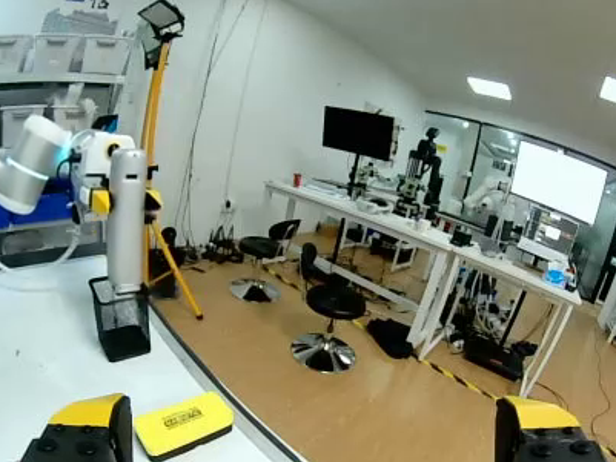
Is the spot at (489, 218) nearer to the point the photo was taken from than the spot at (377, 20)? yep
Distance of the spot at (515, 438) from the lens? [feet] It's 0.2 feet away.
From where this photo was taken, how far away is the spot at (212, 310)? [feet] Somewhere near 6.5 feet.
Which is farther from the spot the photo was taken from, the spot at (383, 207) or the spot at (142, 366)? The spot at (383, 207) is further.
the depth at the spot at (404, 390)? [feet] 5.0 feet from the camera.
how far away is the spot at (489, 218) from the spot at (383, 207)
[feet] My estimate is 4.0 feet.
